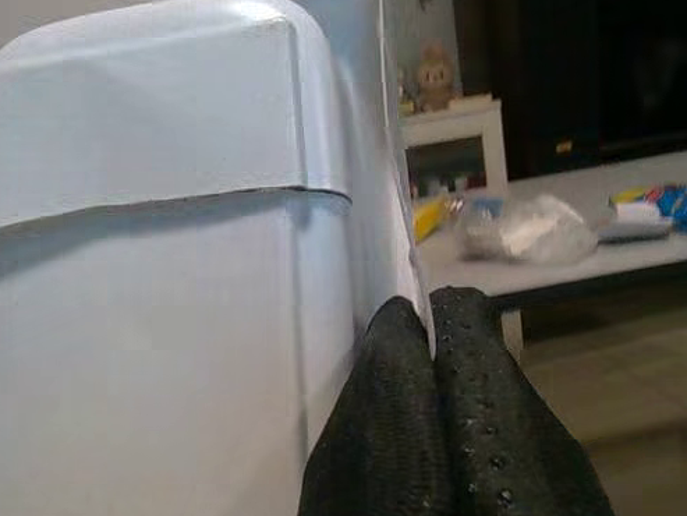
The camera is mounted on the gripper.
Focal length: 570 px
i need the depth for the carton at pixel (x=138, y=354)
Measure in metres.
0.09 m
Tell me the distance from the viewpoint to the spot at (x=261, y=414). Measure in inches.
3 in
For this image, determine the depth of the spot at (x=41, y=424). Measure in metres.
0.09 m
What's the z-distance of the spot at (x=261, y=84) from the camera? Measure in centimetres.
9 cm
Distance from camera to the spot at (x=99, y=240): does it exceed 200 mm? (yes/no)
No
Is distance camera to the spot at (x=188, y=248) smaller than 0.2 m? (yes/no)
Yes
